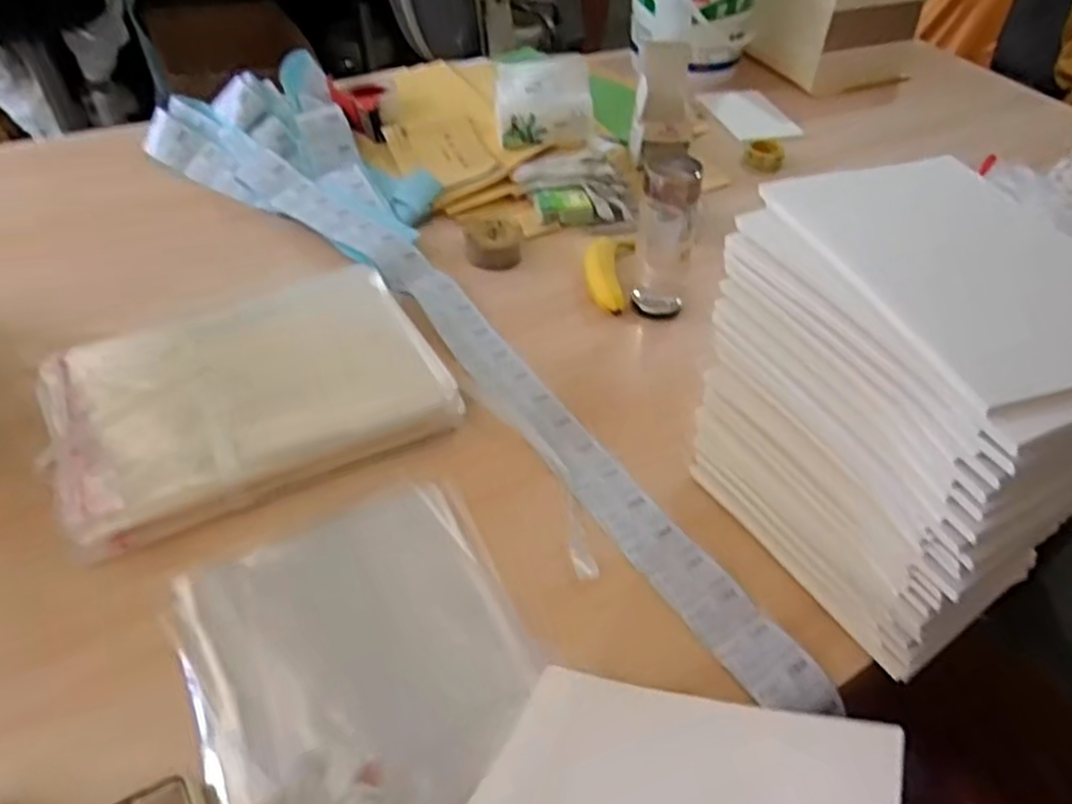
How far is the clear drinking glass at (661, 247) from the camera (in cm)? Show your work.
Edge pixels: (675, 155), (655, 318)
Physical size ~ 19.1 cm
Size in pixels = sqrt((675 - 655)**2 + (318 - 155)**2) = 164 px
Focal length ~ 750 px
Depth = focal length * physical size / size in pixels = 750 * 19.1 / 164 = 87.3 cm
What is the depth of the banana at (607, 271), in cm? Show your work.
Edge pixels: (625, 237), (614, 315)
Physical size ~ 10.0 cm
Size in pixels = sqrt((625 - 614)**2 + (315 - 237)**2) = 79 px
Depth = focal length * physical size / size in pixels = 750 * 10.0 / 79 = 94.9 cm
